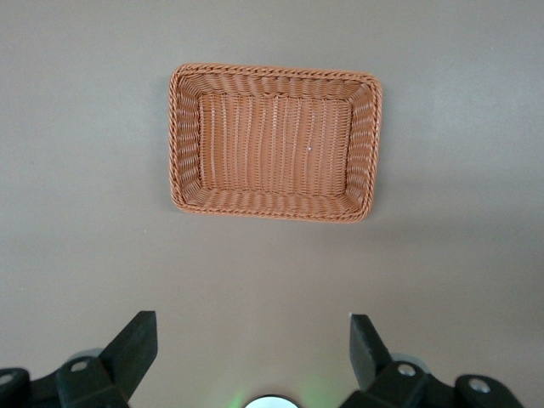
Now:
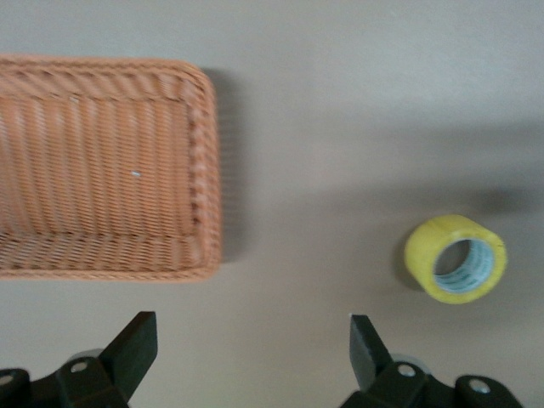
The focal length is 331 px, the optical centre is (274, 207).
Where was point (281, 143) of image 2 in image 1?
[410, 131]
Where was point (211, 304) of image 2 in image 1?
[345, 251]
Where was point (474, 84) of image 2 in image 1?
out of view
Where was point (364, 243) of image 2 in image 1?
[462, 208]
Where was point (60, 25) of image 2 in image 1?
[276, 51]
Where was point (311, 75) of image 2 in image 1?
[434, 87]
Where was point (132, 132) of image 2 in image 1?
[310, 119]
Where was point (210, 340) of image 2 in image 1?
[340, 280]
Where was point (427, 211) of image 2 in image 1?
[510, 185]
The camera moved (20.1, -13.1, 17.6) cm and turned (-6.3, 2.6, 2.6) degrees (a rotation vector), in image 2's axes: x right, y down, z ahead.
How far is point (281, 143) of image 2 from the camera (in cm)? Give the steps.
In image 1: (410, 131)
Lens distortion: small
Without the rotation = (410, 131) rotated by (6.3, -2.6, -2.6) degrees = (392, 87)
Parallax in x = 392 - 281 = 111 px
Pixels from centre = 392 - 274 = 118 px
Depth = (focal length × move right - pixels from centre × move ahead) / parallax = (331 × 20.1 - 118 × 17.6) / 111 = (6653.1 - 2076.8) / 111 = 4576.3 / 111 = 41.2 cm
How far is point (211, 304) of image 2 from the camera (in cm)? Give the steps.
In image 1: (345, 251)
Lens distortion: small
Without the rotation = (345, 251) rotated by (6.3, -2.6, -2.6) degrees = (330, 211)
Parallax in x = 330 - 211 = 119 px
Pixels from centre = 330 - 274 = 56 px
Depth = (focal length × move right - pixels from centre × move ahead) / parallax = (331 × 20.1 - 56 × 17.6) / 119 = (6653.1 - 985.6) / 119 = 5667.5 / 119 = 47.6 cm
